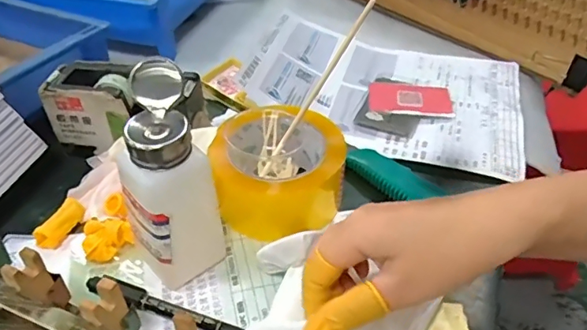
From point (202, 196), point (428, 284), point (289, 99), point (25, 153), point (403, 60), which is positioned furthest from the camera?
point (403, 60)

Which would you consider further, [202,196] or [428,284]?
[202,196]

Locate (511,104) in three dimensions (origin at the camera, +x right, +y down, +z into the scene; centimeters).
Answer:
(23.0, -6.4, 53.7)

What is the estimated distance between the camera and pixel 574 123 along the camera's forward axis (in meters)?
0.98

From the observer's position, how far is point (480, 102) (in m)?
0.54

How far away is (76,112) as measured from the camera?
0.45 meters

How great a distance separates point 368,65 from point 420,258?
1.207ft

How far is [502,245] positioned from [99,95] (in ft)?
1.10

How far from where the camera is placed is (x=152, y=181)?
0.32m

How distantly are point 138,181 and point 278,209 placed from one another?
0.415 ft

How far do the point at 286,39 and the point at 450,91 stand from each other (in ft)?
0.63

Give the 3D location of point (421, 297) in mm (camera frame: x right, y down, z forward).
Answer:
(68, 70, 270)

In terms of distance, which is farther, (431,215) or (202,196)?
(202,196)

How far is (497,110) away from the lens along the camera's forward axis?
1.741ft

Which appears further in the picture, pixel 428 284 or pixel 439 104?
pixel 439 104

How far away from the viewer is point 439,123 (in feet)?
1.69

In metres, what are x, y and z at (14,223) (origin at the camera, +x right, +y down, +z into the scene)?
(-0.233, 0.048, 0.427)

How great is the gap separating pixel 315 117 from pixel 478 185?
160 mm

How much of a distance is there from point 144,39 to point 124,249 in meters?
0.28

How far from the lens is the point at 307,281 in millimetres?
301

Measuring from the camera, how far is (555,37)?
56.9cm

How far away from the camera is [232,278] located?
1.253 feet

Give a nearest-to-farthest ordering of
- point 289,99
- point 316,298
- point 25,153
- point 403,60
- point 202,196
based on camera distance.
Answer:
point 316,298 < point 202,196 < point 25,153 < point 289,99 < point 403,60
